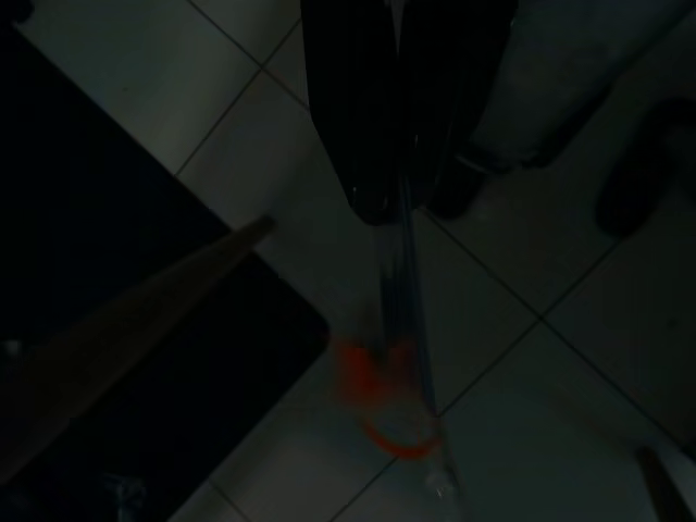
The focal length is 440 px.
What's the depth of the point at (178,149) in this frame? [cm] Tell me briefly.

From the lens, the point at (178,149) is about 70.8 centimetres away.

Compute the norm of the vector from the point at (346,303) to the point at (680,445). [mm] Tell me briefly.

Measured in 3D, the distance from the point at (346,303) to the point at (680,445) is 505 millimetres.

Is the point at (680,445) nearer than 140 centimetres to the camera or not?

yes

